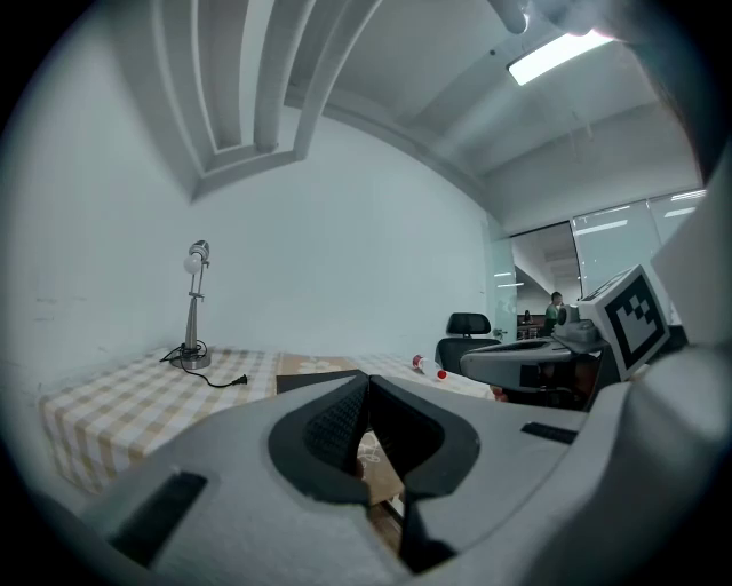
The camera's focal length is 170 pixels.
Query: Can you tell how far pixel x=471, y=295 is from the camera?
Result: The camera is 148.5 centimeters from pixel x=471, y=295.
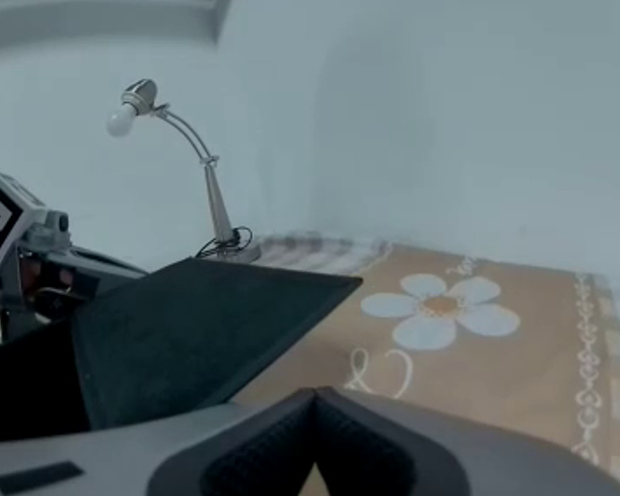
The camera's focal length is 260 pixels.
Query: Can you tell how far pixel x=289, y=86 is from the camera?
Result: The camera is 58.8 centimeters from pixel x=289, y=86.
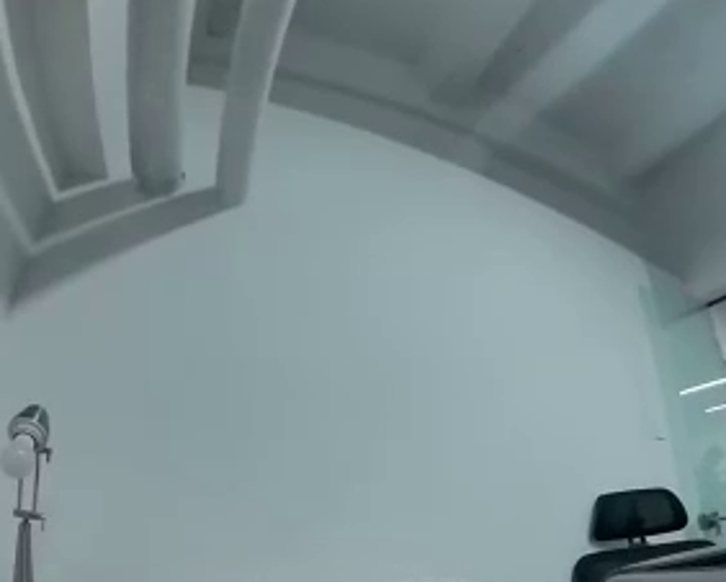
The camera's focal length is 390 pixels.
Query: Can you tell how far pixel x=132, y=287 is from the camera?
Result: The camera is 95.9 centimeters from pixel x=132, y=287.
